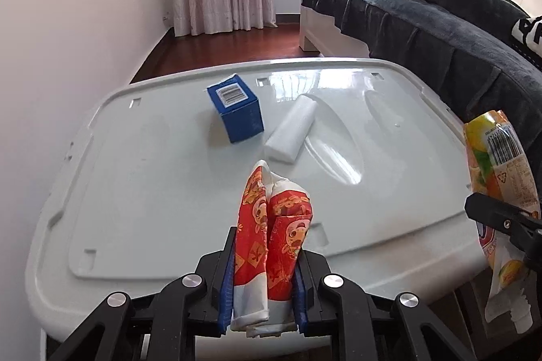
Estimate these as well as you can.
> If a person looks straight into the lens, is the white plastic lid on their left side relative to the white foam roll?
no
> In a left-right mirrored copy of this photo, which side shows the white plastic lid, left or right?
right
